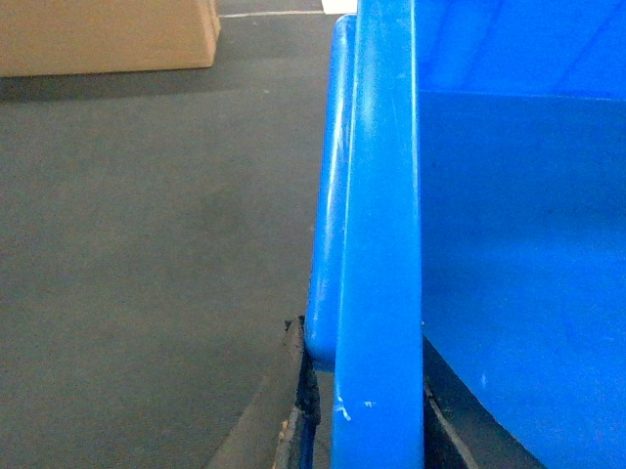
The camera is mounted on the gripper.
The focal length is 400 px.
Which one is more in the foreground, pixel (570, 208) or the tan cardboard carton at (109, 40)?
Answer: pixel (570, 208)
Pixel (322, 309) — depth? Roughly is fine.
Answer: ~3 inches
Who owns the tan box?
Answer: I can't tell from the photo who owns it.
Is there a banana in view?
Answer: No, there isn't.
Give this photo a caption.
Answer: Black gripper fingers at the edge of a bright blue plastic object, above a dark grey surface.
